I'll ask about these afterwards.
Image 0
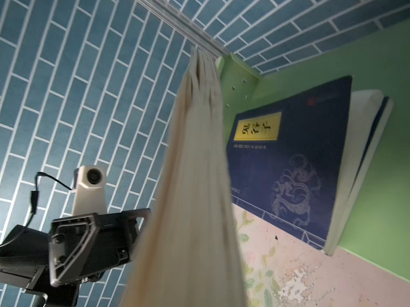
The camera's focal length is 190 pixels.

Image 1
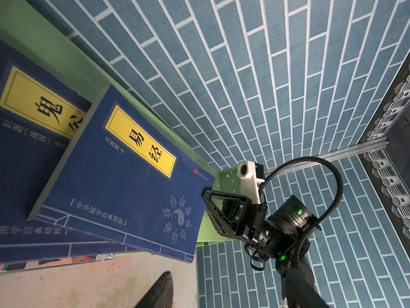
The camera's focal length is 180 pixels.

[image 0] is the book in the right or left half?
Right.
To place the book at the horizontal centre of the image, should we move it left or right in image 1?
Right.
